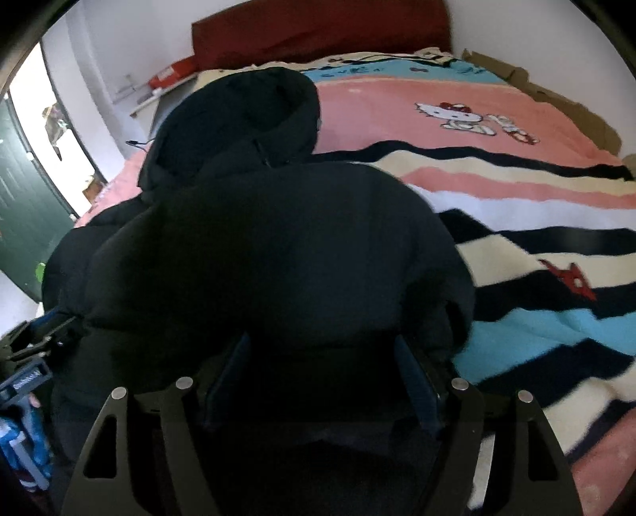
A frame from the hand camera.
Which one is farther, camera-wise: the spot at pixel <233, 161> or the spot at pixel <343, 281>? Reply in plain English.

I think the spot at pixel <233, 161>.

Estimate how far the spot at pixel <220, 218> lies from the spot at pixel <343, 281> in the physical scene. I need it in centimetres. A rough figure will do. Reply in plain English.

Close to 7 cm.

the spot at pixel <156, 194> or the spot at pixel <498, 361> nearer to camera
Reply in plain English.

The spot at pixel <498, 361> is nearer.

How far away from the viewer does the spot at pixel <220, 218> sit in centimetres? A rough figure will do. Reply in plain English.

Approximately 12 cm.

